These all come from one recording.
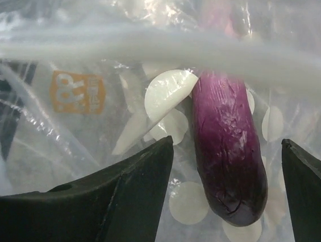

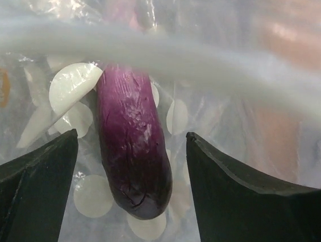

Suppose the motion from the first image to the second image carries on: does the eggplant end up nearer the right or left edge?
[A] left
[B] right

A

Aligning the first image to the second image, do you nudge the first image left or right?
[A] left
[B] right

A

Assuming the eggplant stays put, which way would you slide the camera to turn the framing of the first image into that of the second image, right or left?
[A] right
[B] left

A

